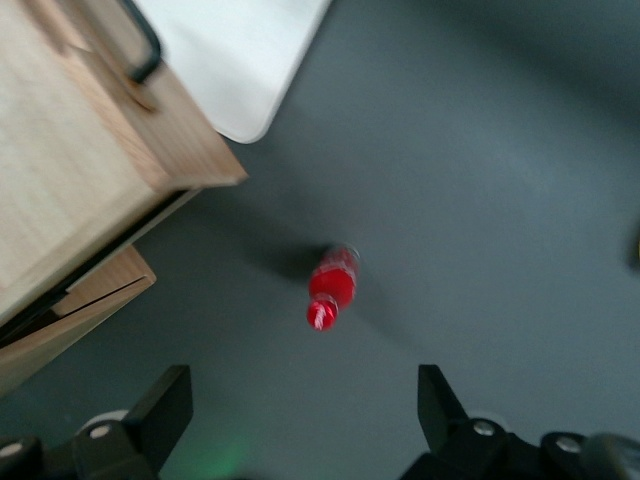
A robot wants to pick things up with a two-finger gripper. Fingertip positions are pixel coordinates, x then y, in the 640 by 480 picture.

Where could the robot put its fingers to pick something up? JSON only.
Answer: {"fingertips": [[295, 284], [354, 326]]}

